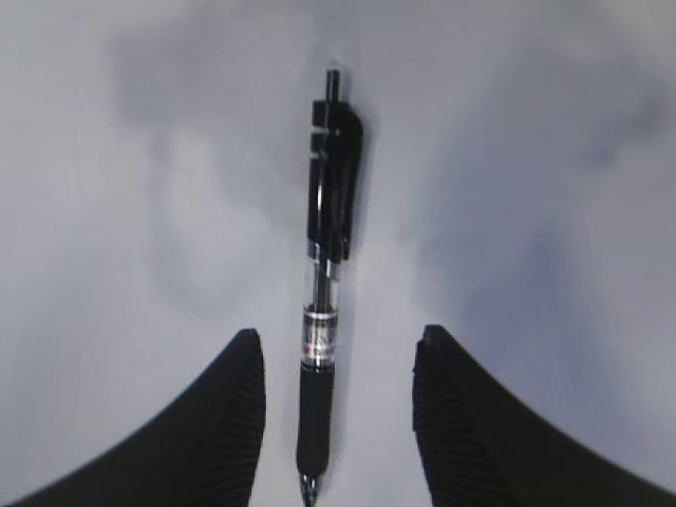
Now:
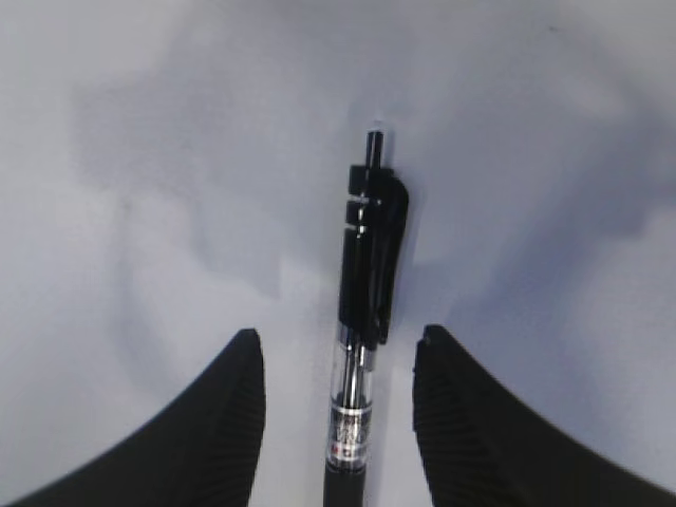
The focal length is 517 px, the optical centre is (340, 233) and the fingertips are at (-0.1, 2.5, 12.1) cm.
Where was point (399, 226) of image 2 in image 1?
[356, 154]
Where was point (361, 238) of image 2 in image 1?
[324, 165]
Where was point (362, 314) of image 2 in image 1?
[327, 231]
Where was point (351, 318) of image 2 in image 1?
[318, 236]
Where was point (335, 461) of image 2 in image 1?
[308, 360]
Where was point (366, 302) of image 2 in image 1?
[330, 221]
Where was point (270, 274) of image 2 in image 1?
[249, 196]
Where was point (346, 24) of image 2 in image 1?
out of view
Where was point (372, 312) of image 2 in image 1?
[335, 230]
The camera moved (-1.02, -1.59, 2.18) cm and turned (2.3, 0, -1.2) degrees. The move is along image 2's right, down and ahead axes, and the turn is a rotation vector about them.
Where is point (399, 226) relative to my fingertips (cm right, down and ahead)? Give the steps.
In image 1: (356, 154)
Lens distortion: small
With the camera's turn undone = (356, 154) rotated by (-2.3, 0, 1.2) degrees = (357, 175)
Shift in y = 175 − 226 = -51 px
Pixels from centre = 175 − 233 = -58 px
Depth = (focal length × move down − pixels from centre × move ahead) ÷ shift = (517 × (-1.59) − (-58) × 2.18) ÷ (-51) = (-822.03 − (-126.44)) ÷ (-51) = -695.59 ÷ (-51) = 13.6 cm
Right of the camera = (x − centre x) × depth ÷ focal length = (399 − 340) × 13.6 ÷ 517 = 1.6 cm
Down from the camera = (y − centre y) × depth ÷ focal length = (226 − 233) × 13.6 ÷ 517 = -0.2 cm
From the fingertips = (right, down, depth) − fingertips = (1.6, -0.2, 13.6) − (-0.1, 2.5, 12.1) = (1.7, -2.7, 1.5) cm
Between the fingers? no
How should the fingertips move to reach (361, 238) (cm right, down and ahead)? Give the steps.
In image 1: (324, 165)
Lens distortion: small
With the camera's turn undone = (324, 165) rotated by (-2.3, 0, 1.2) degrees = (325, 186)
Shift in y = 186 − 238 = -52 px
Pixels from centre = 186 − 233 = -47 px
Depth = (focal length × move down − pixels from centre × move ahead) ÷ shift = (517 × (-1.59) − (-47) × 2.18) ÷ (-52) = (-822.03 − (-102.46)) ÷ (-52) = -719.57 ÷ (-52) = 13.8 cm
Right of the camera = (x − centre x) × depth ÷ focal length = (361 − 340) × 13.8 ÷ 517 = 0.6 cm
Down from the camera = (y − centre y) × depth ÷ focal length = (238 − 233) × 13.8 ÷ 517 = 0.1 cm
From the fingertips = (right, down, depth) − fingertips = (0.6, 0.1, 13.8) − (-0.1, 2.5, 12.1) = (0.7, -2.4, 1.7) cm
Between the fingers? no
